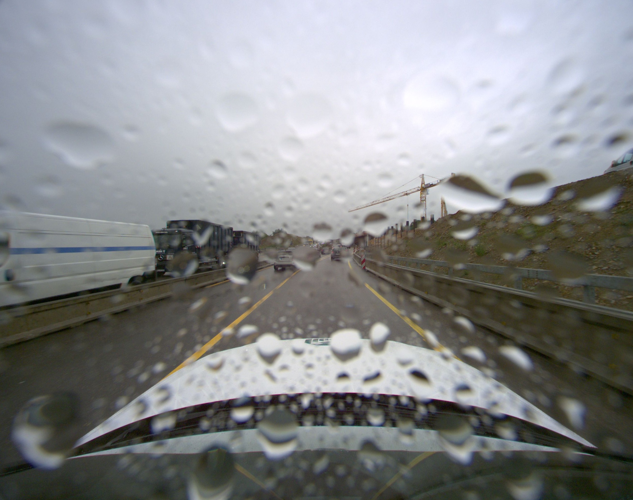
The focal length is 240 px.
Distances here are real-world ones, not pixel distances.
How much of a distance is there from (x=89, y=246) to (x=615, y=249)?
1501 centimetres

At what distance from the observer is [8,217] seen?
192 inches

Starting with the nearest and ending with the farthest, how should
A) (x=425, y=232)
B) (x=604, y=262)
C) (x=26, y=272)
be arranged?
(x=26, y=272)
(x=604, y=262)
(x=425, y=232)

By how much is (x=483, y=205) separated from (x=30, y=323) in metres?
26.5

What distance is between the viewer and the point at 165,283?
310 inches

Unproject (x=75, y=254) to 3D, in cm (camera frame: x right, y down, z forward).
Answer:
(-593, 13, 572)

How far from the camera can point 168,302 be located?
7.57m

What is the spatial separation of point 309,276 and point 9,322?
1048cm

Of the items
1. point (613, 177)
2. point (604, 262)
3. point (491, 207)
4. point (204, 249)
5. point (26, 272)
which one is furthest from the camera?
point (491, 207)

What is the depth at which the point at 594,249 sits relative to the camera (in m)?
7.91

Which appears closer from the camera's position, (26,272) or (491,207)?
(26,272)

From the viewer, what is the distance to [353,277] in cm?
1640

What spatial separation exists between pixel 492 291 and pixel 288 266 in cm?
1410

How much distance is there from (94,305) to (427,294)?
8.56m

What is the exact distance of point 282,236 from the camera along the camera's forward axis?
17335 mm

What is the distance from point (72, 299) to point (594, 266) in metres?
13.5

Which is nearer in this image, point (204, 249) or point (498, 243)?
point (498, 243)

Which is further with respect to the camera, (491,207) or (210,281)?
(491,207)

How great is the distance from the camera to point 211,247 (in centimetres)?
1793

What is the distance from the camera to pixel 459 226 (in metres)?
19.4

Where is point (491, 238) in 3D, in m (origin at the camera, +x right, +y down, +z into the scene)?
(9.76, -0.58, 13.54)

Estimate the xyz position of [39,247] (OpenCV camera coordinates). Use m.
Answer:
(-6.09, -0.01, 5.13)

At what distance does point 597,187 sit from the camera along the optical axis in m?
11.3
